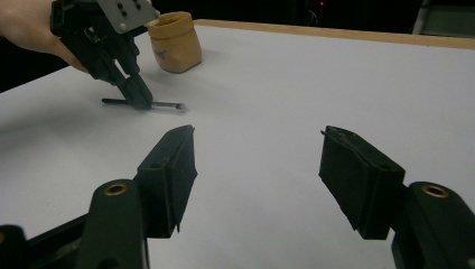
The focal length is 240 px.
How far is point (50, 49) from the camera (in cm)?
26.6
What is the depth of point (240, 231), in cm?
17.3
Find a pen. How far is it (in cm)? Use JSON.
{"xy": [167, 104], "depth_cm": 31.2}
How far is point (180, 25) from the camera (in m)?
0.363
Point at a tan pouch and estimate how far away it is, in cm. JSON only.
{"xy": [175, 42], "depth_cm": 37.0}
